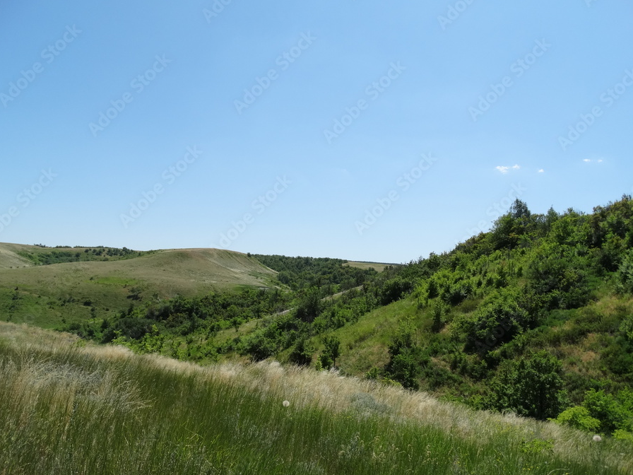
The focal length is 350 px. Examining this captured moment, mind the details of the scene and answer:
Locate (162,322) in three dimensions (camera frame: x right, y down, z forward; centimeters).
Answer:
(-2878, 1611, 6532)

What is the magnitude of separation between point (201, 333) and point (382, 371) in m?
33.5

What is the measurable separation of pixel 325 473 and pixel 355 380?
6752 mm

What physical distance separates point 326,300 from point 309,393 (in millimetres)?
35903

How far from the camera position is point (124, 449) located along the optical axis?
2392 millimetres

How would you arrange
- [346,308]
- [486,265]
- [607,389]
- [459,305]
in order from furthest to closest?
[346,308], [486,265], [459,305], [607,389]

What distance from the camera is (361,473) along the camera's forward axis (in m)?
2.72

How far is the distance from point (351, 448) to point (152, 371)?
3.98 metres

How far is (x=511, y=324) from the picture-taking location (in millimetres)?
18318

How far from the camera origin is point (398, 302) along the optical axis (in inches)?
1130

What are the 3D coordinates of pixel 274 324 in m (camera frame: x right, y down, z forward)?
(-4.21, 8.76, 34.98)

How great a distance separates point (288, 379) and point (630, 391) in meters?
12.6

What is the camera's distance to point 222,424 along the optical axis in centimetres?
361

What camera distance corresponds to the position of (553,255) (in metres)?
22.4

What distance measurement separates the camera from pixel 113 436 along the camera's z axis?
2590mm

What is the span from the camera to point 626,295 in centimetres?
1688

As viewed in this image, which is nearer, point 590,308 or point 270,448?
point 270,448

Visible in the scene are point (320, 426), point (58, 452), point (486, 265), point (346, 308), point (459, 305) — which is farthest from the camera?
point (346, 308)

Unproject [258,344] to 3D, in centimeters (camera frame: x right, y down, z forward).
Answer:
(-511, 947, 3057)

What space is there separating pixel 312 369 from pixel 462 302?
15275mm

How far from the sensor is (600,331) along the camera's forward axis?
620 inches

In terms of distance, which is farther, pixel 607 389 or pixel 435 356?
pixel 435 356

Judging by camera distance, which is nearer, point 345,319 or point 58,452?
point 58,452
